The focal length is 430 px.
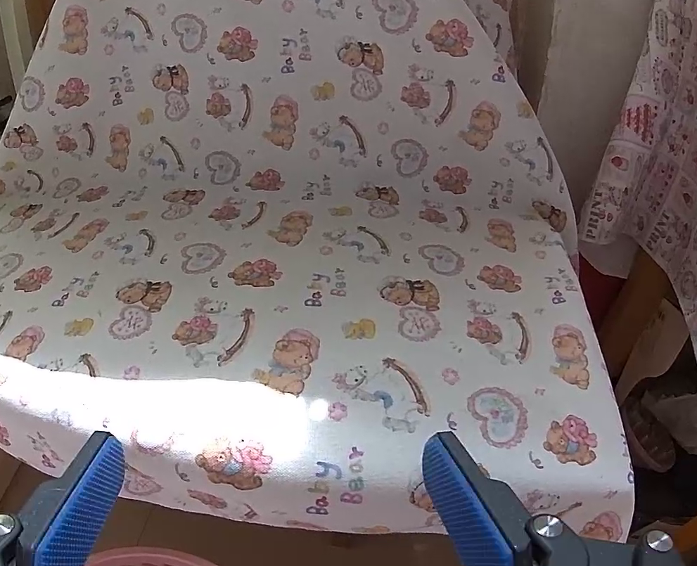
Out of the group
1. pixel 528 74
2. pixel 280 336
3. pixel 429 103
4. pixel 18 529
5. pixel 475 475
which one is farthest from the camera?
pixel 528 74

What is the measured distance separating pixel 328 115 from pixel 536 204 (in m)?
0.20

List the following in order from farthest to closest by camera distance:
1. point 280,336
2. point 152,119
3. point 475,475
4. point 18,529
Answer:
point 152,119, point 280,336, point 475,475, point 18,529

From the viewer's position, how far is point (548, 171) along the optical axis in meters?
0.33

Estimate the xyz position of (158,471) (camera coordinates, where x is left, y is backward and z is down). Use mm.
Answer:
(87, -175, 89)

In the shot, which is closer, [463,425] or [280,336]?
[463,425]

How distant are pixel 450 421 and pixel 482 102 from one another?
0.805 ft

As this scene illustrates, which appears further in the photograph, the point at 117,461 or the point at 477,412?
the point at 477,412

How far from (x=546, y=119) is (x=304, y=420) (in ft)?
1.47

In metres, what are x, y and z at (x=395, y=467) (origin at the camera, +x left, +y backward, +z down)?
(-0.023, -0.176, 0.080)

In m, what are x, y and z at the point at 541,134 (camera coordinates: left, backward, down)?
(-0.164, -0.319, -0.123)

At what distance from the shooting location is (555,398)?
21.3cm

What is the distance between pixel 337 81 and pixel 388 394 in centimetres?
25.0

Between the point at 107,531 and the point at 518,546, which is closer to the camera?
the point at 518,546

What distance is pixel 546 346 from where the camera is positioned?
0.800ft

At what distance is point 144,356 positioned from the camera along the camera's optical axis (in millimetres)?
212

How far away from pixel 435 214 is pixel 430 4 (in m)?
0.17

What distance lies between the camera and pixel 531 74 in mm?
449

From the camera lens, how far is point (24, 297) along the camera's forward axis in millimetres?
238

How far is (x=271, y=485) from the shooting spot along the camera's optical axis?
0.565 feet

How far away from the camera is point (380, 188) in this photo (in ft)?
1.25

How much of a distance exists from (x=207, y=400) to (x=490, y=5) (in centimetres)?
45.2

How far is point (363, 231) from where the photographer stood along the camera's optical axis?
1.060 ft
